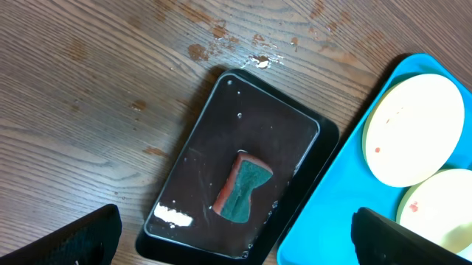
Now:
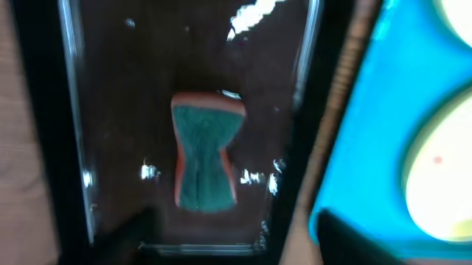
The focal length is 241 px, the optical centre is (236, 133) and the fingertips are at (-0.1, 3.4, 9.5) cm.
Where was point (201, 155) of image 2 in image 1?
[246, 189]
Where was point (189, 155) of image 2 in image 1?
[237, 186]
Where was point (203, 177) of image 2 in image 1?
[241, 202]
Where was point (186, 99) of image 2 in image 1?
[249, 157]
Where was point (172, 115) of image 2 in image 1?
[239, 163]
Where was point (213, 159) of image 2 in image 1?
[250, 193]
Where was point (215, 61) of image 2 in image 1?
[265, 143]
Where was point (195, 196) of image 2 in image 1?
[231, 210]
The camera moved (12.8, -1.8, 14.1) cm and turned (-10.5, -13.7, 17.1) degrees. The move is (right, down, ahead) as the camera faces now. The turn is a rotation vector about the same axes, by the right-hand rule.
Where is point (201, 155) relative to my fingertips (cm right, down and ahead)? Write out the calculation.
Same point in image 1: (246, 189)
Lens distortion: small
With the camera's turn undone = (246, 189) rotated by (10.5, 13.7, -17.1) degrees = (314, 132)
Parallax in x = 314 - 201 = 113 px
Pixels from centre = 314 - 236 = 78 px
Depth = (focal length · move right - pixels from centre · move ahead) / parallax = (241 · 12.8 - 78 · 14.1) / 113 = (3084.8 - 1099.8) / 113 = 1985 / 113 = 17.6 cm
Right of the camera = (x - centre x) · depth / focal length = (201 - 236) · 17.6 / 241 = -2.6 cm
Down from the camera = (y - centre y) · depth / focal length = (155 - 133) · 17.6 / 241 = 1.6 cm
From the fingertips = (right, down, depth) - fingertips = (-2.6, 1.6, 17.6) - (-0.1, 3.4, 9.5) = (-2.5, -1.8, 8.1) cm
Would closing now pinch that exact spot? no
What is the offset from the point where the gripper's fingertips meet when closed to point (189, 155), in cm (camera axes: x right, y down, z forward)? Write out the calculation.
Same point in image 1: (237, 186)
Lens distortion: small
With the camera's turn undone = (237, 186) rotated by (10.5, 13.7, -17.1) degrees = (304, 131)
Parallax in x = 304 - 189 = 115 px
Pixels from centre = 304 - 236 = 68 px
Depth = (focal length · move right - pixels from centre · move ahead) / parallax = (241 · 12.8 - 68 · 14.1) / 115 = (3084.8 - 958.8) / 115 = 2126 / 115 = 18.5 cm
Right of the camera = (x - centre x) · depth / focal length = (189 - 236) · 18.5 / 241 = -3.6 cm
Down from the camera = (y - centre y) · depth / focal length = (155 - 133) · 18.5 / 241 = 1.7 cm
From the fingertips = (right, down, depth) - fingertips = (-3.6, 1.7, 18.5) - (-0.1, 3.4, 9.5) = (-3.5, -1.7, 9.0) cm
Would closing now pinch that exact spot? no
